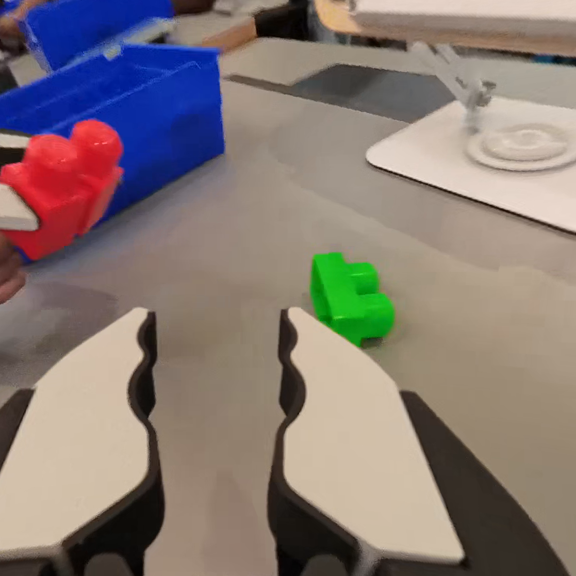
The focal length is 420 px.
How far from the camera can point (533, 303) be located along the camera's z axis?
0.283 metres

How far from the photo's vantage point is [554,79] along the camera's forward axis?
528 millimetres

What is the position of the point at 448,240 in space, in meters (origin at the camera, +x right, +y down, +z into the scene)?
(0.114, -0.030, 0.341)

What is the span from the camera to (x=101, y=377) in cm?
8.7

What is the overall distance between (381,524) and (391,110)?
53.4 centimetres

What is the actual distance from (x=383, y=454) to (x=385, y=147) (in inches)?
16.57

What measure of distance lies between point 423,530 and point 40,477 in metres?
0.064

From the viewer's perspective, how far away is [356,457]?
0.249 ft

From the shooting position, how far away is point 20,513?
55mm

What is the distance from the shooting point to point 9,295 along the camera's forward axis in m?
0.276

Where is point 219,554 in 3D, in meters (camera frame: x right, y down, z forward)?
(-0.032, 0.127, 0.178)

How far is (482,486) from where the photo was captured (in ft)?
0.242

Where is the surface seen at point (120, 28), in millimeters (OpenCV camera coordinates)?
(-350, -518, 882)

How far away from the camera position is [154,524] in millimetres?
67

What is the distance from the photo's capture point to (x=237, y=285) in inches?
12.87
